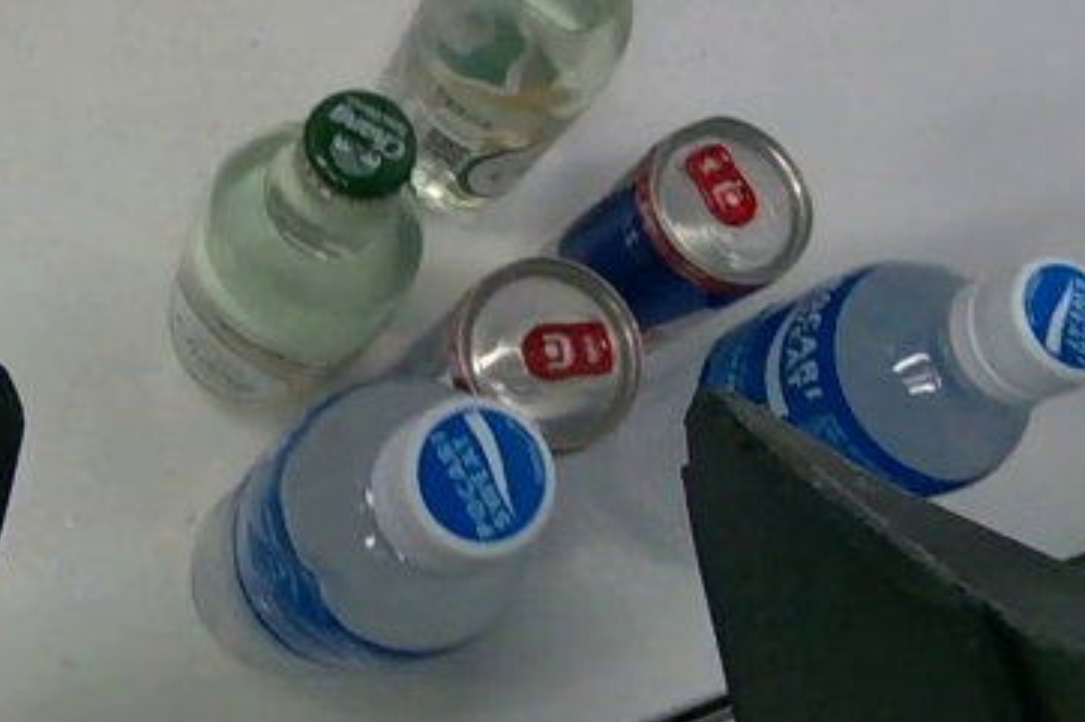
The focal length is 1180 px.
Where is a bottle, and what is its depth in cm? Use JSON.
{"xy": [523, 25], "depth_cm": 34.3}
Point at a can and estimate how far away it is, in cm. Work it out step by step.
Location: (708, 220)
Endpoints: (637, 166), (755, 289)
Size in the image = √((755 - 637)² + (289 - 166)²) = 170 px
Real size ≈ 4.8 cm
Distance from the camera = focal length · real size / size in the image = 1180 · 4.8 / 170 = 33.3 cm
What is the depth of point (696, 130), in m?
0.340
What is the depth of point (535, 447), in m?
0.217
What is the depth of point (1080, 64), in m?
0.579
